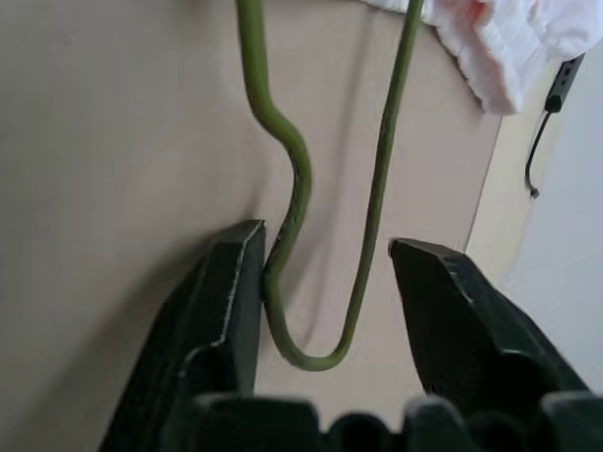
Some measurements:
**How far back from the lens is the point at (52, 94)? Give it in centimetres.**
6.6

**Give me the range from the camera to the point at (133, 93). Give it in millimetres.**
74

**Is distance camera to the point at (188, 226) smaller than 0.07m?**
no

